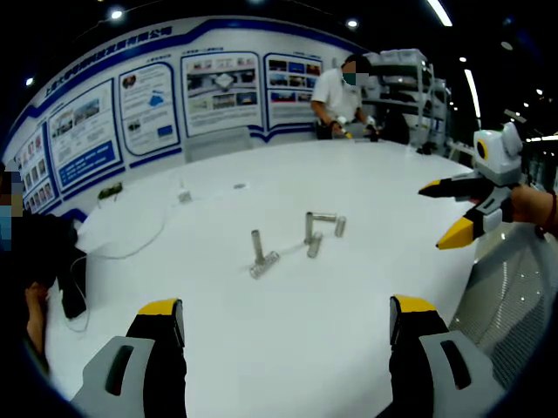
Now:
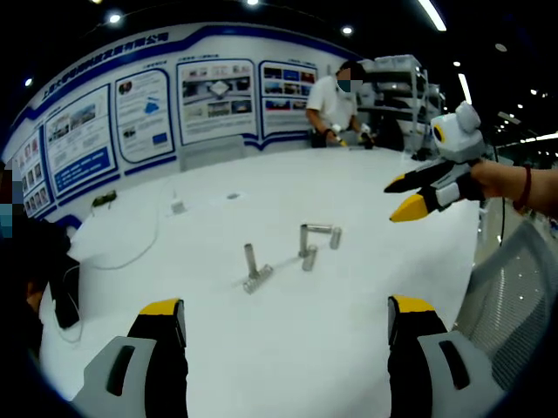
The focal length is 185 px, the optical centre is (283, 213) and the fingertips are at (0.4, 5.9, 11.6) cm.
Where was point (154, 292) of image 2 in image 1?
[162, 279]
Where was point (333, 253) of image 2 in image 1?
[338, 241]
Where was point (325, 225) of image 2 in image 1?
[330, 214]
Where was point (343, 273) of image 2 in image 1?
[347, 262]
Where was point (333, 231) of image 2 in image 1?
[338, 219]
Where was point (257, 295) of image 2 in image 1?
[263, 281]
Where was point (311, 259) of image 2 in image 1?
[316, 246]
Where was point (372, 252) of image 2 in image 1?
[376, 242]
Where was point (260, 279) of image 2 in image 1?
[266, 265]
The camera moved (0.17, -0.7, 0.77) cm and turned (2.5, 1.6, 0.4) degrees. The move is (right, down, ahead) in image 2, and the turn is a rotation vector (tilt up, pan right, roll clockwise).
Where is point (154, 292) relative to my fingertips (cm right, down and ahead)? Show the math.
Match in image 1: (162, 279)
Lens distortion: too large to triangulate
Depth by eye: about 22.7 cm
Right of the camera: about -20.8 cm
Down from the camera: about 12.8 cm
Offset = (right, down, depth) - fingertips = (-20.8, 12.8, 22.7) - (0.4, 5.9, 11.6) = (-21.2, 6.9, 11.1) cm
Would closing now pinch that exact spot? no
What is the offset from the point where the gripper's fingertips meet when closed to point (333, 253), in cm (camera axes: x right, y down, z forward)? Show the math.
Match in image 1: (338, 241)
Lens distortion: small
Without the rotation = (338, 241) rotated by (-2.5, -1.6, -0.4) degrees = (333, 249)
Parallax in y = 249 - 253 = -4 px, too small to triangulate
Depth by eye: about 30.7 cm
Right of the camera: about 8.7 cm
Down from the camera: about 7.0 cm
Offset = (right, down, depth) - fingertips = (8.7, 7.0, 30.7) - (0.4, 5.9, 11.6) = (8.3, 1.1, 19.1) cm
Would closing now pinch that exact spot? no
